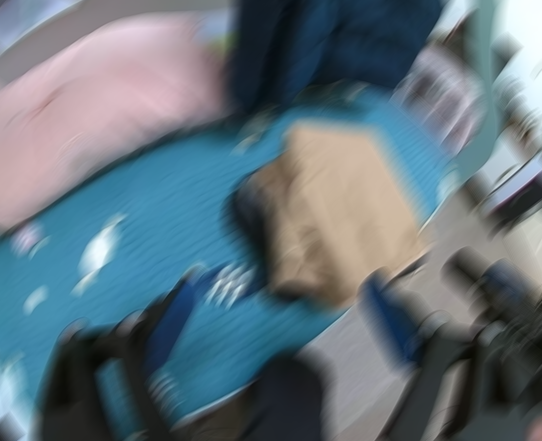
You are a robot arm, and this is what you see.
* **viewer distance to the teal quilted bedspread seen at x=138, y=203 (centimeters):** 46.9
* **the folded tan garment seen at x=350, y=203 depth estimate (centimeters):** 34.4
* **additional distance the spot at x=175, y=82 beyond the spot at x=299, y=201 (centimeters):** 9.8
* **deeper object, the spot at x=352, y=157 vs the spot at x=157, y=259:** spot at x=157, y=259
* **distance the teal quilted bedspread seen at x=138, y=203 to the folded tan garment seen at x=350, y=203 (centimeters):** 44.5
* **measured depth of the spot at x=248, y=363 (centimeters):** 38.0
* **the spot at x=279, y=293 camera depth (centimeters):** 43.7
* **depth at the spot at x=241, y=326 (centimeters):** 40.8
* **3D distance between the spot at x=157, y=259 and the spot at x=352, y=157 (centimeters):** 42.0
